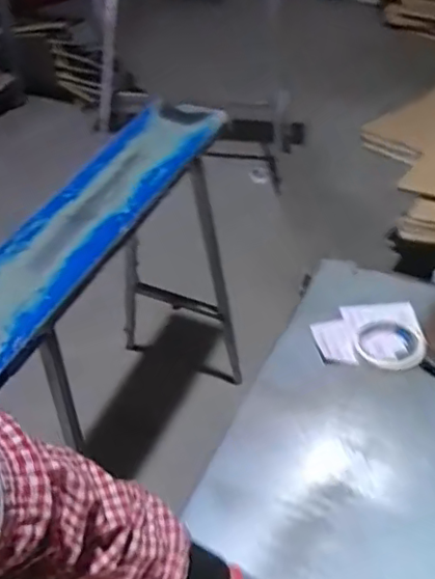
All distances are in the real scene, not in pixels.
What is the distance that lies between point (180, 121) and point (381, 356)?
0.78 meters

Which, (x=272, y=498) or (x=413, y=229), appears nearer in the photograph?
(x=272, y=498)

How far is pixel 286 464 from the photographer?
74.0 cm

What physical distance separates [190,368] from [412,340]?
44.55 inches

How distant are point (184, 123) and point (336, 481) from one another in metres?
0.94

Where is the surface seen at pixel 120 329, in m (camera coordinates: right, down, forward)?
(-0.300, 0.125, 1.922)

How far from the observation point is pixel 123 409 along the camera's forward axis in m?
2.02

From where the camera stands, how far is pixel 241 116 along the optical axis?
2.79 m

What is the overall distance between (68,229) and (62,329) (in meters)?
0.84

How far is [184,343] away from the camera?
193.0cm

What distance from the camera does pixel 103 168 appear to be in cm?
129.7

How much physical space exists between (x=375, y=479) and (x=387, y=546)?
79mm

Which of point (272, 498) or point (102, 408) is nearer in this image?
point (272, 498)

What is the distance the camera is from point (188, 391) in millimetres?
1923

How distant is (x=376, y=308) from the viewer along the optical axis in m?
0.95

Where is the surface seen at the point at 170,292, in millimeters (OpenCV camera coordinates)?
(-135, 10, 1798)

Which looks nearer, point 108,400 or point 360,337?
point 360,337

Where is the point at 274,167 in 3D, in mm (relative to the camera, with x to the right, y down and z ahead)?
(247, -531, 2894)

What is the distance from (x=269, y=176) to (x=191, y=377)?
125.9 centimetres

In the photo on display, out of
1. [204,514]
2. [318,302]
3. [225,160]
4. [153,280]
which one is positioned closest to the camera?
[204,514]

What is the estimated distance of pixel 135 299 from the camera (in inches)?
73.08

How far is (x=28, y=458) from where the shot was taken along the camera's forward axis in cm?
33.2

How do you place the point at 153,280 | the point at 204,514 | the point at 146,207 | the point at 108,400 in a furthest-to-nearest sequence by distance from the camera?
the point at 108,400 → the point at 153,280 → the point at 146,207 → the point at 204,514
